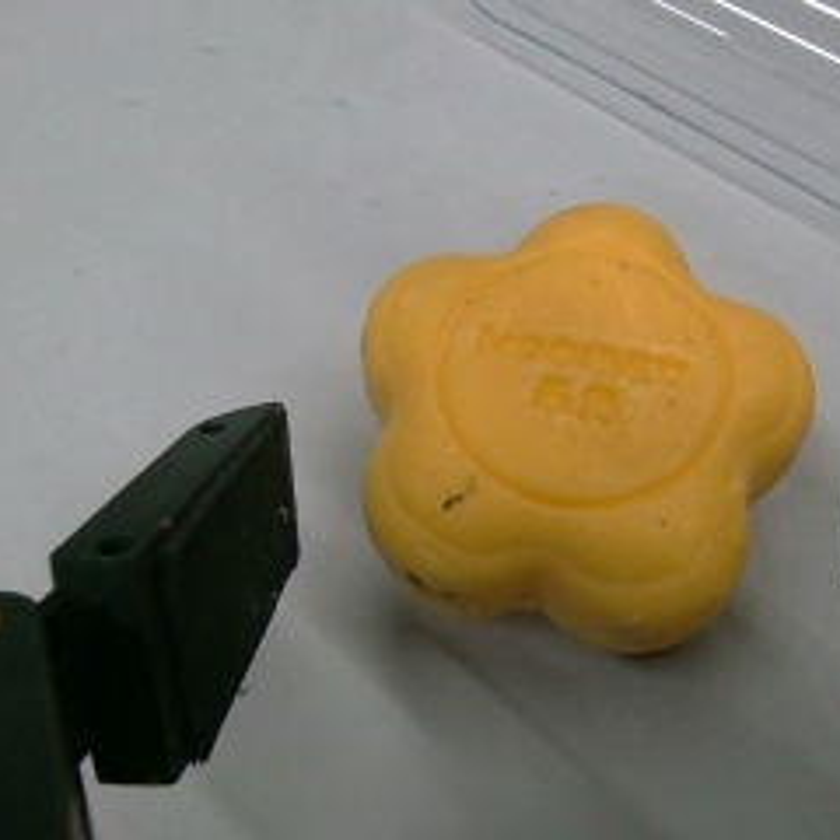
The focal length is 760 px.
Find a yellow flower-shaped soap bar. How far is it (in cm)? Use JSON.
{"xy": [593, 393], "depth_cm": 9.8}
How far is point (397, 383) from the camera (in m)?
0.10
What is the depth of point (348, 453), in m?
0.13
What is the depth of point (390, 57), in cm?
17.4
